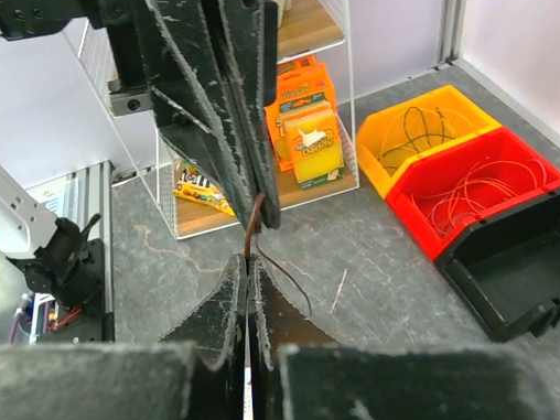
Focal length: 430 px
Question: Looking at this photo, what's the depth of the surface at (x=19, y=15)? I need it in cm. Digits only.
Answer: 24.4

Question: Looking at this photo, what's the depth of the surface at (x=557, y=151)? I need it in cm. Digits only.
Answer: 66.5

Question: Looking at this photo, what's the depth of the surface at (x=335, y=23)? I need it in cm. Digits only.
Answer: 51.7

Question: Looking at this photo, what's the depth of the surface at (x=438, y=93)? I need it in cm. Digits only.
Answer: 67.8

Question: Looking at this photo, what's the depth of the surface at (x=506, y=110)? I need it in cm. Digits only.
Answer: 74.8

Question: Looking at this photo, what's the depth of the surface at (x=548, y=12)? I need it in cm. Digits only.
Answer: 64.7

